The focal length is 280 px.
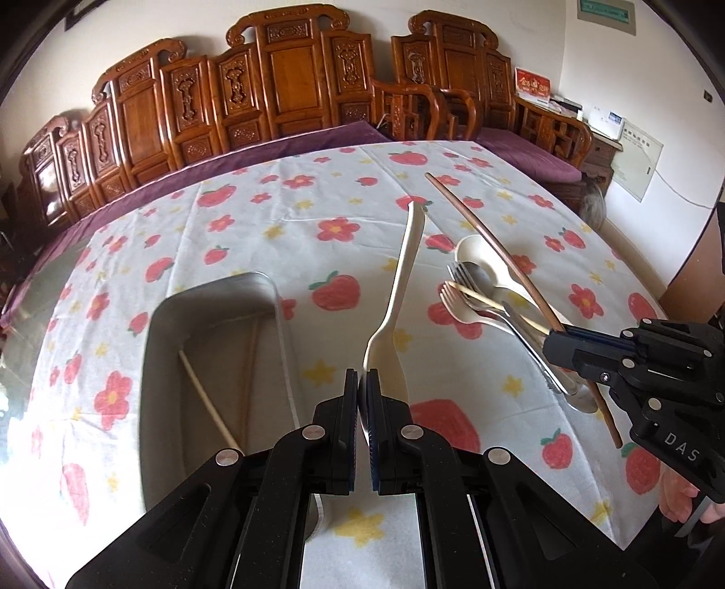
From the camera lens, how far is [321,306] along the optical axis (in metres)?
0.268

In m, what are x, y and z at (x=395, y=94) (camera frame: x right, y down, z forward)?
(0.120, -0.756, 0.770)

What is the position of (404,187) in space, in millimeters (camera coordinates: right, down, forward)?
(68, -195, 417)

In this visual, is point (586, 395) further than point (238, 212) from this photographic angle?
No

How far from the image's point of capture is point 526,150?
0.864m

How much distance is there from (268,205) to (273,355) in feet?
0.872

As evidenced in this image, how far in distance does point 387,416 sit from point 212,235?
14.92 inches

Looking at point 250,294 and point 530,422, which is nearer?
point 530,422

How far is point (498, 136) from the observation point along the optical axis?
0.976m

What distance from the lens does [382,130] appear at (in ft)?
3.193

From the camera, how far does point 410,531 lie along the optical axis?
5.68 inches

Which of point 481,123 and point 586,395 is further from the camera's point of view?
point 481,123

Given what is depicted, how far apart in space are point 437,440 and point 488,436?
0.488 feet

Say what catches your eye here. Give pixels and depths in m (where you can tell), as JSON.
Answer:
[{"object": "grey metal tray", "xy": [213, 313], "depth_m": 0.240}, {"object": "pale chopstick", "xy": [209, 401], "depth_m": 0.199}, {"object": "cream spoon", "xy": [400, 288]}]

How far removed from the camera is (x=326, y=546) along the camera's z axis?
13.8 centimetres

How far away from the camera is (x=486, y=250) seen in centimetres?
28.3

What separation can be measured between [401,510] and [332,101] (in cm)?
129.6

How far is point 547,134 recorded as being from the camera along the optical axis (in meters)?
0.936
